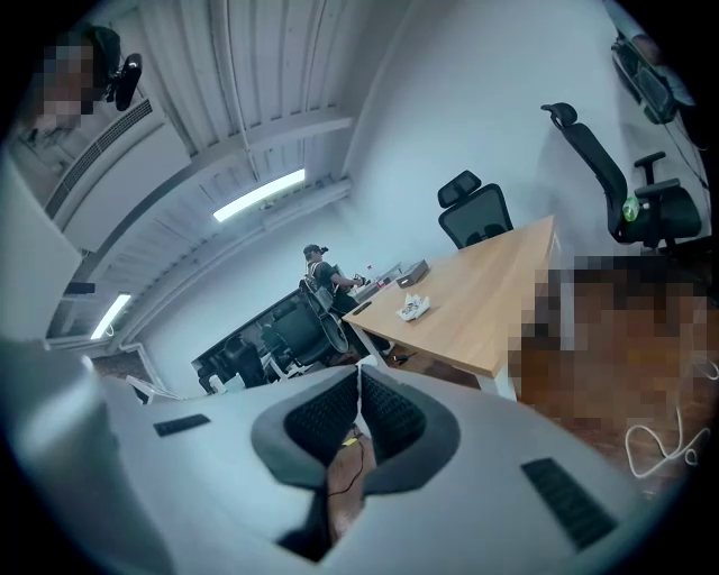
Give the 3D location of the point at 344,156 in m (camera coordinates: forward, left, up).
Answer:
(2.373, 0.236, 2.081)

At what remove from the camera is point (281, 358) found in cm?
248.9

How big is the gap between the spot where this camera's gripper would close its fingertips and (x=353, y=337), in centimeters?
175.5

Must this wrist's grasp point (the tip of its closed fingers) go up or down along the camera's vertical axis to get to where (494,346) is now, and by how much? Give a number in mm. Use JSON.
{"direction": "down", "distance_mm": 55}

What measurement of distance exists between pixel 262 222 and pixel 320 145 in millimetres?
1591

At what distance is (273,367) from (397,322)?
204.6 cm

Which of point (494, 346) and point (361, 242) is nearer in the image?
point (494, 346)

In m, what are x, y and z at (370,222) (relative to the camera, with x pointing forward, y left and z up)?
(3.127, -0.215, 1.178)

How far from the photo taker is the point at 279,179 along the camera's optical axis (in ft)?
5.65

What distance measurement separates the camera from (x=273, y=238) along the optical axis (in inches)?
125.22

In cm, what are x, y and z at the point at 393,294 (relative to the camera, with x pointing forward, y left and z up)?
(104.5, -21.8, -6.4)

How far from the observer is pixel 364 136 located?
1915mm

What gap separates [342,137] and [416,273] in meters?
2.50

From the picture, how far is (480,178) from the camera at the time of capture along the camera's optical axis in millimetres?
1196

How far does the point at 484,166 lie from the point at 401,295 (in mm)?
1406

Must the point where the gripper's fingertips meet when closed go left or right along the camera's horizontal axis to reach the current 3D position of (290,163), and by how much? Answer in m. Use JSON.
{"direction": "left", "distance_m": 1.084}

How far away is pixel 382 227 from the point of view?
289.5cm

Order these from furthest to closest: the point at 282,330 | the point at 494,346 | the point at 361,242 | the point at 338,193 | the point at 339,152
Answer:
the point at 361,242, the point at 338,193, the point at 339,152, the point at 282,330, the point at 494,346

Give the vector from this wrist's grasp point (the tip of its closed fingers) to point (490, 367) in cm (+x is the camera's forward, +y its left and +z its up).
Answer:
(10.5, -21.4, -7.8)

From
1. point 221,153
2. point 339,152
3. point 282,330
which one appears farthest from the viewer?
point 339,152

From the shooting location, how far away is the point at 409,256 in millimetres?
2721

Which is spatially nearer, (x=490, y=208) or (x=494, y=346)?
(x=494, y=346)

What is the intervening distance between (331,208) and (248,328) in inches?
119.68

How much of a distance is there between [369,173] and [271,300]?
286.4 centimetres

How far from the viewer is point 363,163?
2300 millimetres

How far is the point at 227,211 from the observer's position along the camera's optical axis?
63.51 inches
